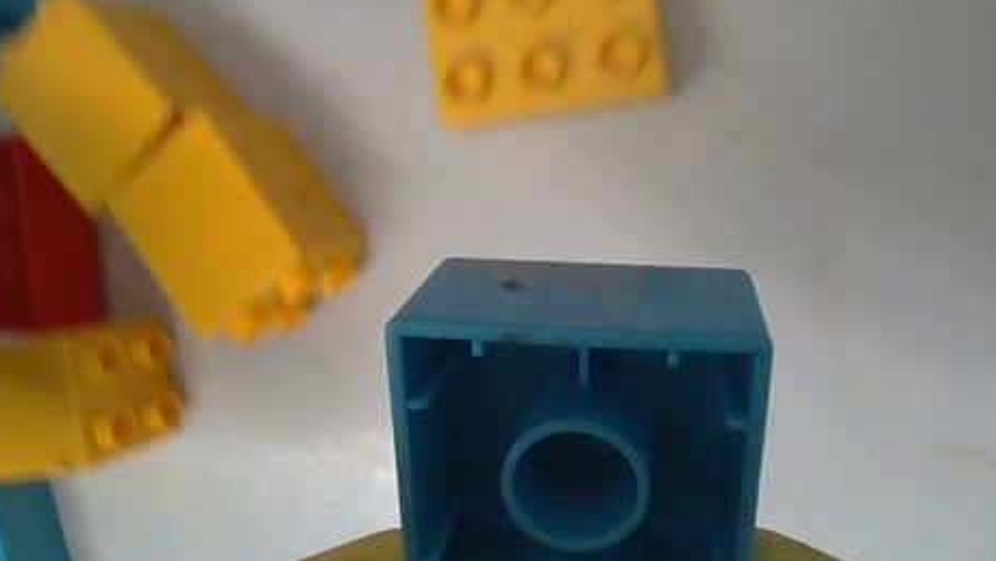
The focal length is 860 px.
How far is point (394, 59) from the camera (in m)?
0.200
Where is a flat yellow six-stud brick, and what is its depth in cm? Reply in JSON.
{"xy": [546, 25], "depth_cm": 17.1}
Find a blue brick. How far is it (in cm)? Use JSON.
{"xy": [575, 488], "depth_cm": 8.2}
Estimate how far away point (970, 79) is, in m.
0.172
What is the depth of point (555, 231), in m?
0.194
